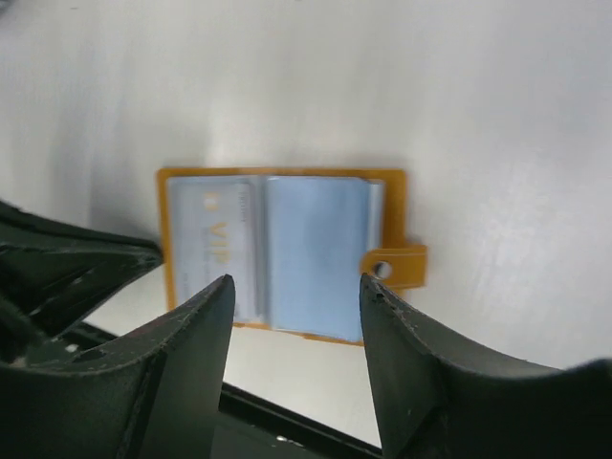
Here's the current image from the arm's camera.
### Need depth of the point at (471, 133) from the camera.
192 millimetres from the camera.

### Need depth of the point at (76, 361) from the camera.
68 millimetres from the camera.

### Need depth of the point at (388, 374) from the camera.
100 millimetres from the camera.

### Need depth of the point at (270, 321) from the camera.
244 millimetres from the camera.

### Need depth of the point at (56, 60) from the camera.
256 millimetres from the camera.

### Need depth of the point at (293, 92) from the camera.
214 millimetres from the camera.

